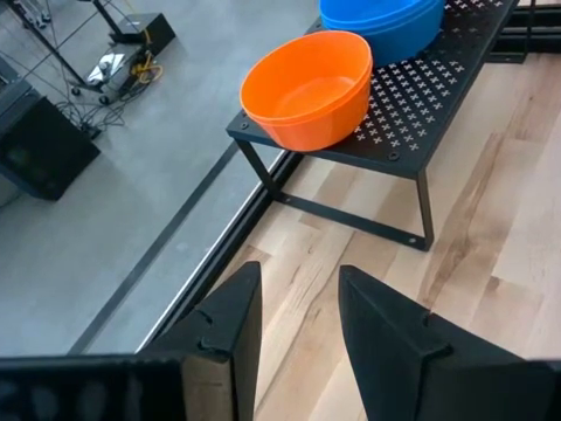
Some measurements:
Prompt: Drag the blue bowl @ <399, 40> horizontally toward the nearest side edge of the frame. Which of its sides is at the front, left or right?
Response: right

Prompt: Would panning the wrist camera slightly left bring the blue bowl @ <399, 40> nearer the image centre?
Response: no

